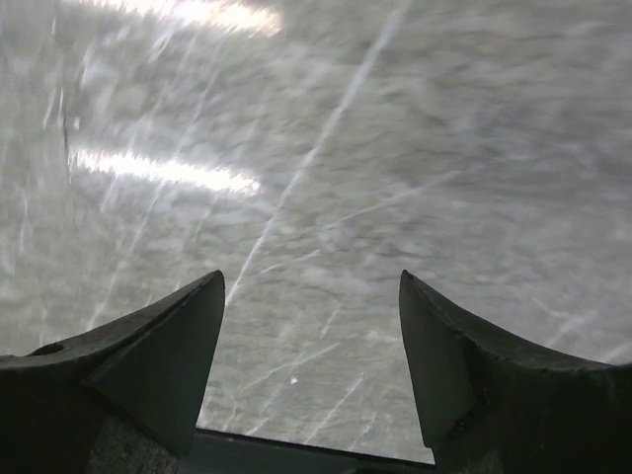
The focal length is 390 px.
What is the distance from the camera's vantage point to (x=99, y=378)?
0.068m

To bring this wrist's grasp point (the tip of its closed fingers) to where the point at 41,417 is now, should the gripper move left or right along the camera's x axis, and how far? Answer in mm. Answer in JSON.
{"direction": "left", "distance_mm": 36}

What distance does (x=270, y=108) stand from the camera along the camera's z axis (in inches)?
9.40

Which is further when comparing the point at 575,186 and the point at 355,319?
the point at 355,319

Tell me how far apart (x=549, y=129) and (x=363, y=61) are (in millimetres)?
121

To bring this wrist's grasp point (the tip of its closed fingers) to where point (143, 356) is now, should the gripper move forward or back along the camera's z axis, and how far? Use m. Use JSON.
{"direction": "back", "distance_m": 0.064}

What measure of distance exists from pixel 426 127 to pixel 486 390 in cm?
19.7

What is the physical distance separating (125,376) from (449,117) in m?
0.220

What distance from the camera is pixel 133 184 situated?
262 millimetres

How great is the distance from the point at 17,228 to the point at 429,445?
0.312 m

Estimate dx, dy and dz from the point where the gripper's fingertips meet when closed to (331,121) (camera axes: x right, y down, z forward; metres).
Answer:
(0.010, -0.089, 0.091)

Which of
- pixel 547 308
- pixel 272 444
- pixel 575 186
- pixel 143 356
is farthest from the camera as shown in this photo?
pixel 272 444

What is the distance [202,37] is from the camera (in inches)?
8.85

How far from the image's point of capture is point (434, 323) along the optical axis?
0.331ft

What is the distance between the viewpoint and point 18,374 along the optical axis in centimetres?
5.2

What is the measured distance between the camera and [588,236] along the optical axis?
260 millimetres

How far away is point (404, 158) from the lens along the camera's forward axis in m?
0.246

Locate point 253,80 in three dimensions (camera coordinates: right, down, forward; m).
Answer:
(-0.043, -0.093, 0.233)

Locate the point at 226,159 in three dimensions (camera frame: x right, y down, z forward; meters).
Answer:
(-0.063, -0.049, 0.252)

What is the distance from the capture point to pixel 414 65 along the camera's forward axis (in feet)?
0.740

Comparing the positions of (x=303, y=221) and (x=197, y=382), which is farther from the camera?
(x=303, y=221)

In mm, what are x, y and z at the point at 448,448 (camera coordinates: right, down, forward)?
(29, 50, 90)

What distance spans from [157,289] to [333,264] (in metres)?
0.136

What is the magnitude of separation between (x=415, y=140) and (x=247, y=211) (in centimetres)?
12.0

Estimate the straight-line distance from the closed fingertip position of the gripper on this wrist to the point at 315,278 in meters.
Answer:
0.134

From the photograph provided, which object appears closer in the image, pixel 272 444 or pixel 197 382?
pixel 197 382

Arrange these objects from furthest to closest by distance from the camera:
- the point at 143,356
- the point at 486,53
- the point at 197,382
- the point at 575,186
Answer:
the point at 575,186, the point at 486,53, the point at 197,382, the point at 143,356
